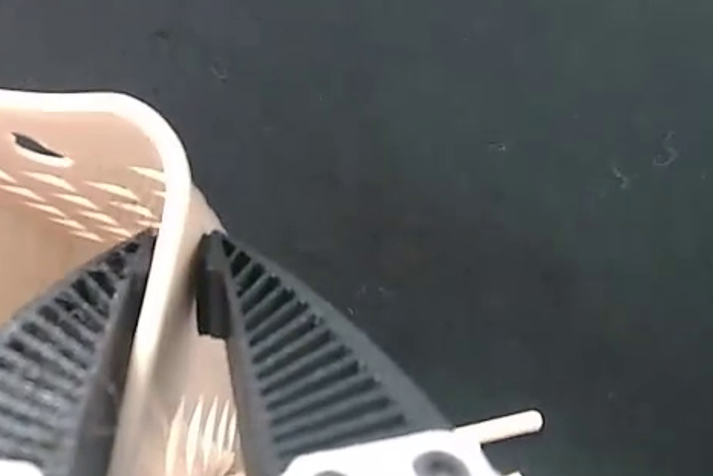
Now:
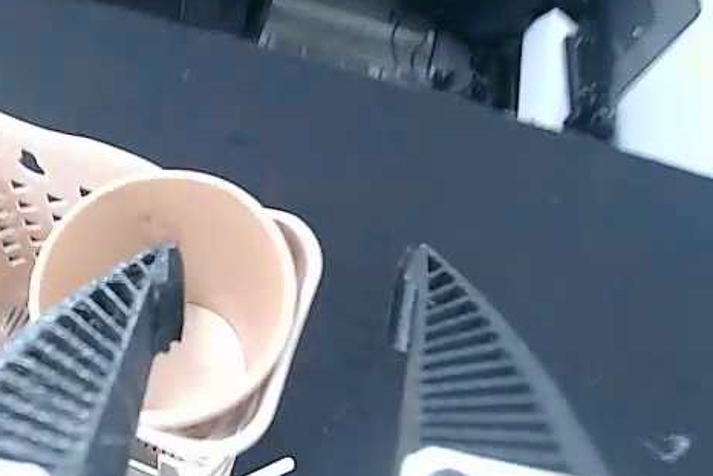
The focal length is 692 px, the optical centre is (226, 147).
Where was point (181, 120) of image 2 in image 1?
[97, 33]
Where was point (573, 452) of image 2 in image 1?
on the gripper
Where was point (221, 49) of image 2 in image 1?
out of view
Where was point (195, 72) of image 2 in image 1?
out of view
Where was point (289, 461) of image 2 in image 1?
hidden
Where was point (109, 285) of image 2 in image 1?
on the gripper
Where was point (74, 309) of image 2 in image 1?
on the gripper
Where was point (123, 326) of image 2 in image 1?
on the gripper
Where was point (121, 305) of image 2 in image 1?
on the gripper
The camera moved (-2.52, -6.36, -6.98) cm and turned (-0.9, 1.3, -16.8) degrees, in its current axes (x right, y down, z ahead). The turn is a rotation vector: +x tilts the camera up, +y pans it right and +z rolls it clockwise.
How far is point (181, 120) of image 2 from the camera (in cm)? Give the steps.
Match in image 1: (97, 33)
Lens distortion: small
Corrected for the turn = (97, 33) rotated by (0.9, -1.3, 16.8) degrees = (121, -13)
Disparity in y = -13 - 120 = -133 px
Pixels from centre = -13 - 147 = -160 px
Depth = (focal length × move down - pixels from centre × move ahead) / disparity = (692 × (-6.36) - (-160) × (-6.98)) / (-133) = (-4401.12 - 1116.8) / (-133) = -5517.92 / (-133) = 41.5 cm
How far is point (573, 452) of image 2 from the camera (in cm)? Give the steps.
Match in image 1: it moves with the camera, so can't triangulate
Estimated depth ≈ 8.2 cm
